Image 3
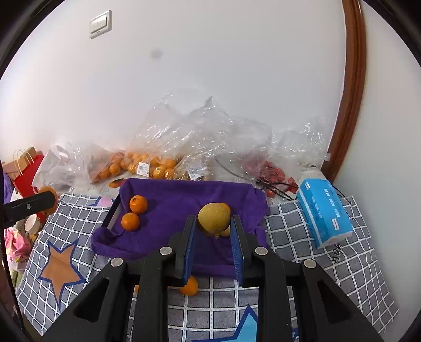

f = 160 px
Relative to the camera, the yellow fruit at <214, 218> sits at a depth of 11.2 centimeters.
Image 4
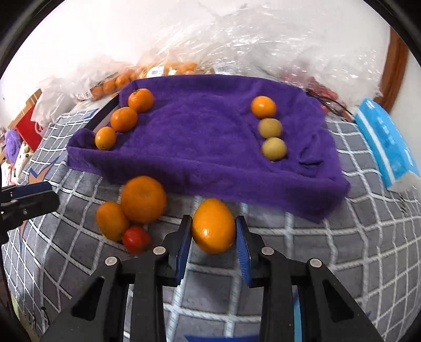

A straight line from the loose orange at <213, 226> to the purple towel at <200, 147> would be 10.6 centimeters long.
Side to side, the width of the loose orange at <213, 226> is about 2.9 centimeters.
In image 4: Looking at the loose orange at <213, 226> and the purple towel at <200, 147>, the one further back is the purple towel.
